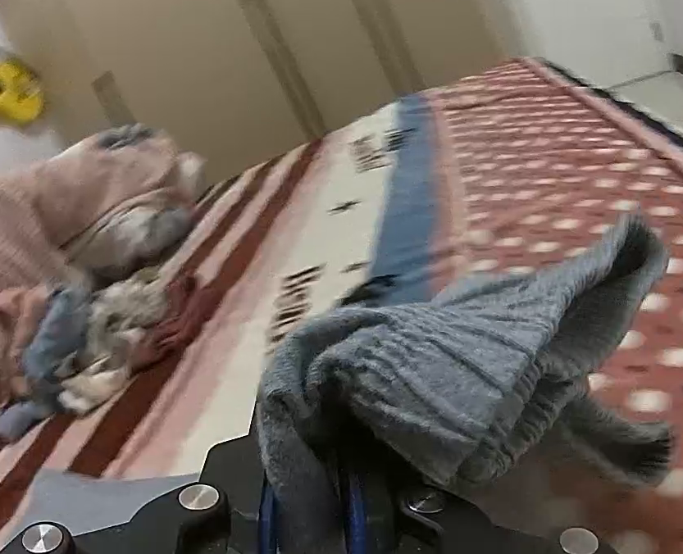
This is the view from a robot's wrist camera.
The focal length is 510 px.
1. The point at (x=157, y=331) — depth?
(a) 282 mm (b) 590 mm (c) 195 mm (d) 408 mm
(b)
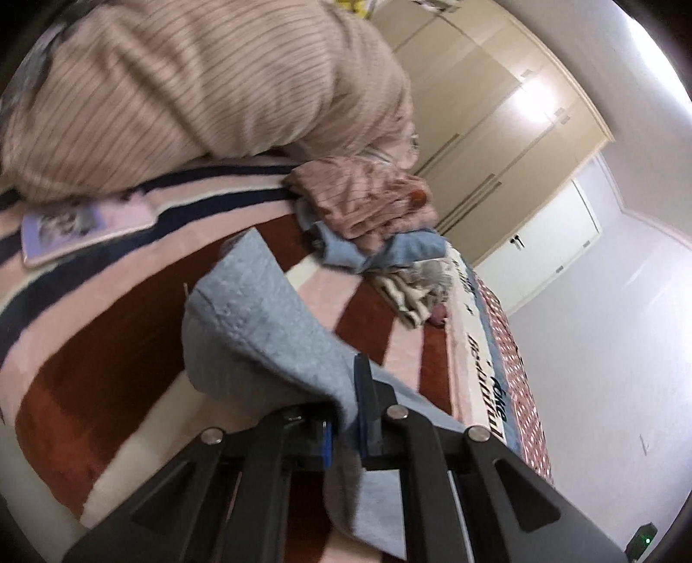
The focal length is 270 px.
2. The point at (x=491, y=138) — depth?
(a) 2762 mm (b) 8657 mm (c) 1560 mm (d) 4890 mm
(c)
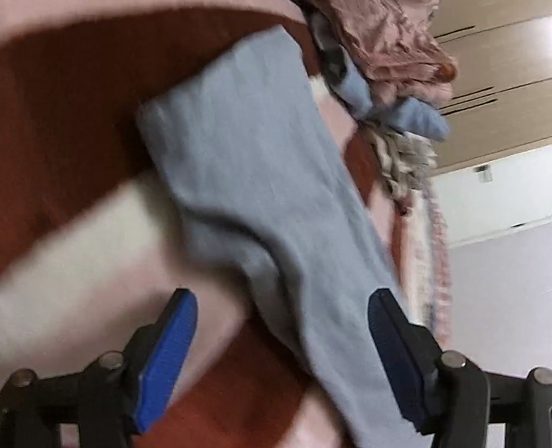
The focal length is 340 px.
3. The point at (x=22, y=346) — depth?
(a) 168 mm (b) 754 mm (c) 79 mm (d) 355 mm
(c)
